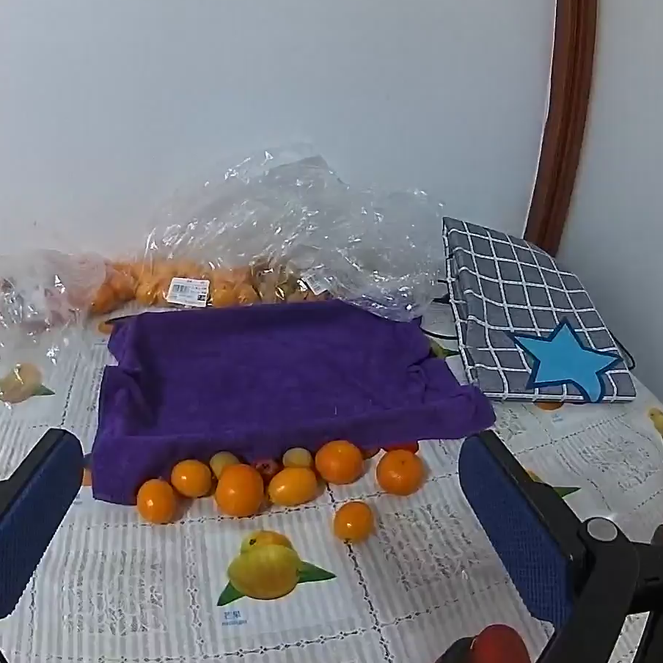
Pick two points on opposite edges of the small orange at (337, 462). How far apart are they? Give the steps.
Real span ≈ 4.2 cm
Endpoints: (314, 462), (363, 462)
Span in pixels = 363 - 314 = 49 px
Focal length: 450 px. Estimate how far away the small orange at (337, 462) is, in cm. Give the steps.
Depth = focal length × real span / span in pixels = 450 × 4.2 / 49 = 38.6 cm
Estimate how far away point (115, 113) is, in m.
0.566
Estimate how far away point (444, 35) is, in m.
0.571
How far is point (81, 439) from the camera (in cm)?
40.0
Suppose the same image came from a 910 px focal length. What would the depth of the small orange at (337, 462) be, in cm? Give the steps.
Depth = focal length × real span / span in pixels = 910 × 4.2 / 49 = 78.0 cm
